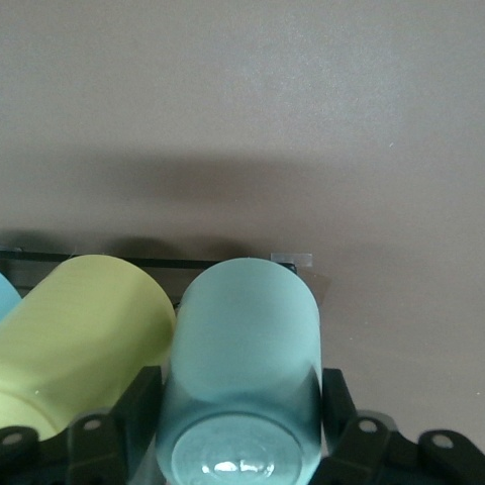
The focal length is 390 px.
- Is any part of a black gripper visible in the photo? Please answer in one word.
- Yes
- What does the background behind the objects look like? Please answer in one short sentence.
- The background is a plain, greyish-beige surface.
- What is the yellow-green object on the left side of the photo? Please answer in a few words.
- A plastic cup
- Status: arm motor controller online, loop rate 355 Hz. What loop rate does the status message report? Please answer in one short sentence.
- The reported loop rate is 355 Hz.
